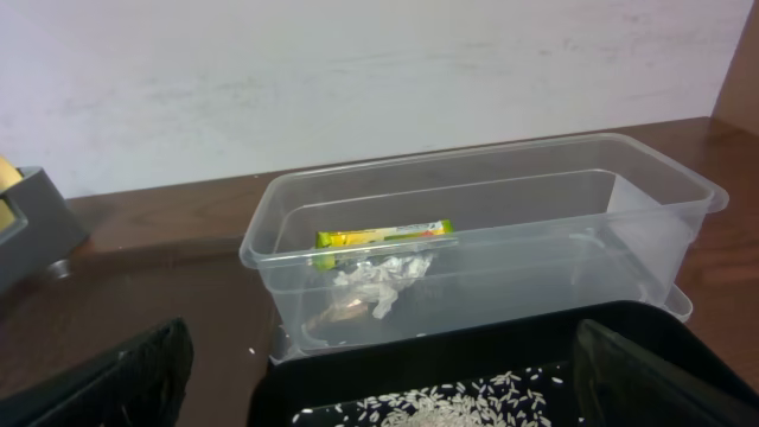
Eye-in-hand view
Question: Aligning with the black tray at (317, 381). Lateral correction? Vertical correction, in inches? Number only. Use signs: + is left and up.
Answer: [+2, -5]

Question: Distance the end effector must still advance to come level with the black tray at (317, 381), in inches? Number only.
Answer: 4

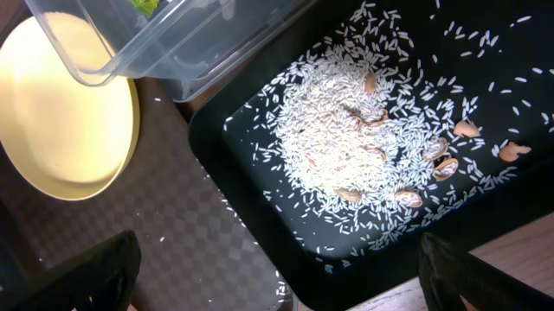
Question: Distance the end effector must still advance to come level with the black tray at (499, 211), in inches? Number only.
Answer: 3

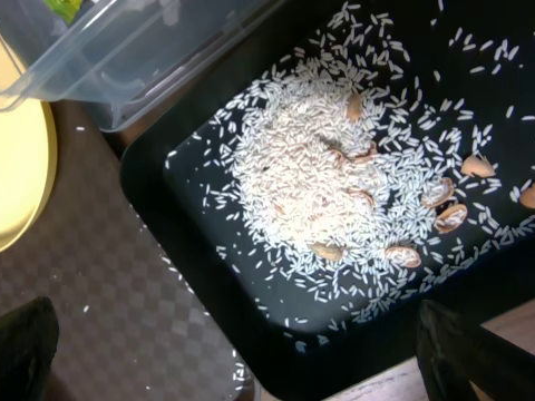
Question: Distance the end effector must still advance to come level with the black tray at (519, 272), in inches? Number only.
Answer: 3

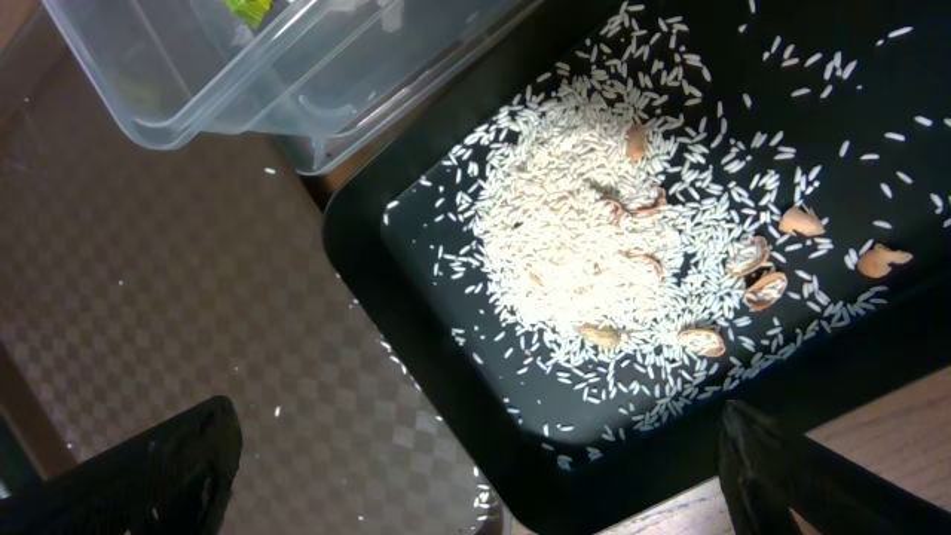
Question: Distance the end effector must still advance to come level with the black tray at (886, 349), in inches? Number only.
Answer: 3

